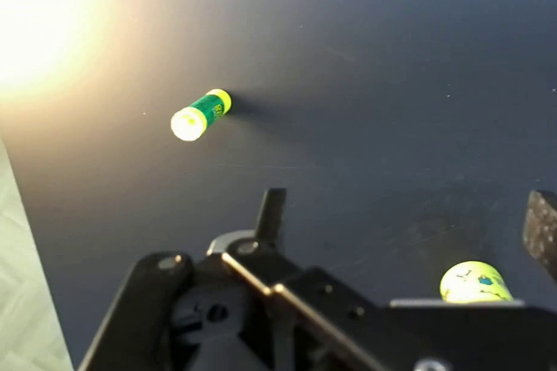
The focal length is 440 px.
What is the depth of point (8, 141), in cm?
58.7
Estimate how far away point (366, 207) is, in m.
0.589
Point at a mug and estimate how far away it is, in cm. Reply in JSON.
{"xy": [475, 283], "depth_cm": 55.9}
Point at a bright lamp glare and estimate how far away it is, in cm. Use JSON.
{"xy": [22, 8], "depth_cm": 52.8}
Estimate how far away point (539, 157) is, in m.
0.552
